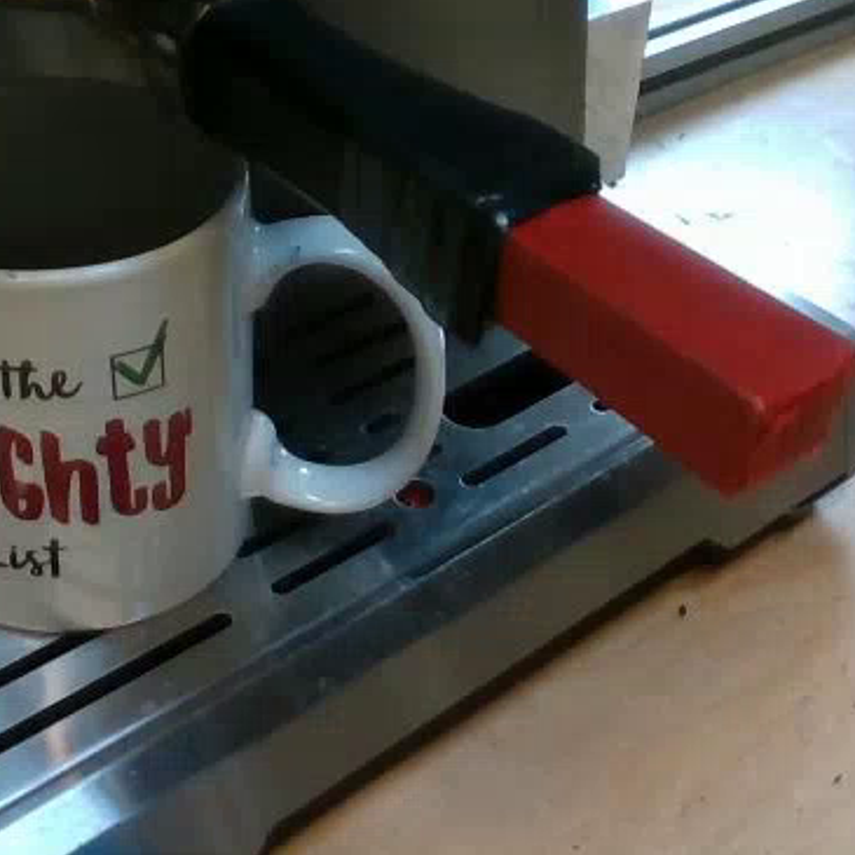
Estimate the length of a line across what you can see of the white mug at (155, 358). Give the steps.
True size ≈ 11.2 cm
Endpoints: (88, 81), (209, 582)
Size in the image = √((209 - 88)² + (582 - 81)²) = 515 px
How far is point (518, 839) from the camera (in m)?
0.35
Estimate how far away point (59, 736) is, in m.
0.29
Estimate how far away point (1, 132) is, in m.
0.29
